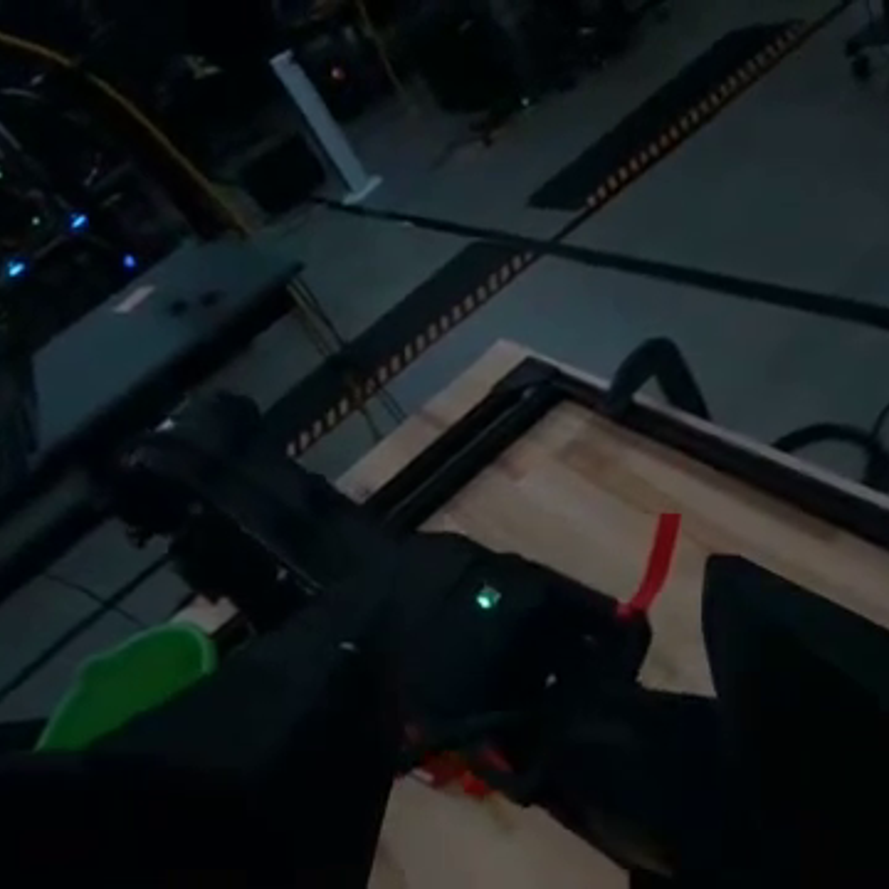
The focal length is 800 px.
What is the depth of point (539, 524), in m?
0.735
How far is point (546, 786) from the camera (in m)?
0.286
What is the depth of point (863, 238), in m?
2.271
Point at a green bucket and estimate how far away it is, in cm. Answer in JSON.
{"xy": [134, 677], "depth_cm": 65.7}
